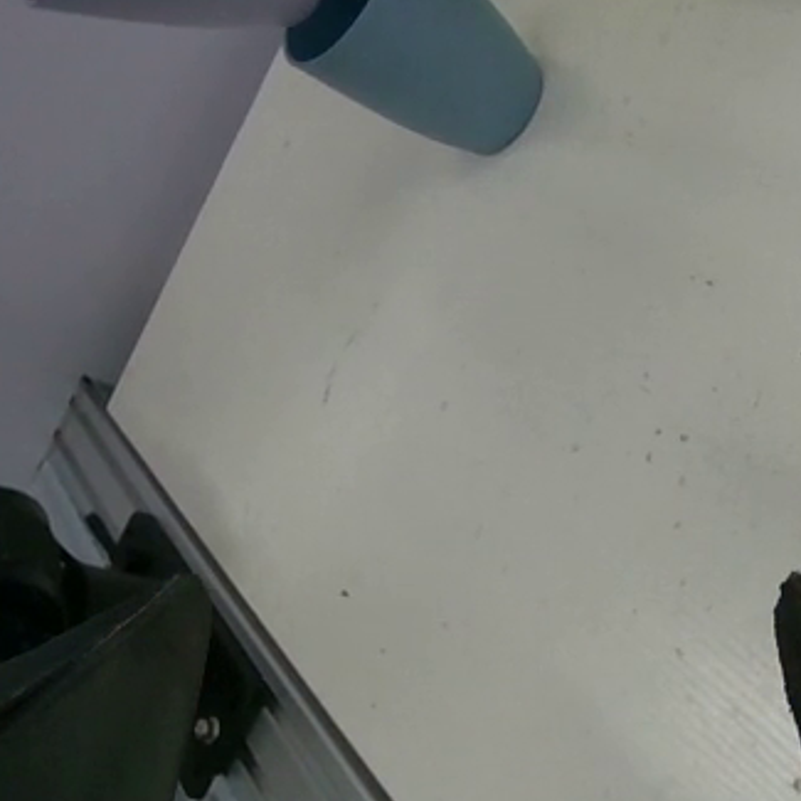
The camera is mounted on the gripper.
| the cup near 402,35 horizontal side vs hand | left |
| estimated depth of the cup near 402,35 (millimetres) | 396 |
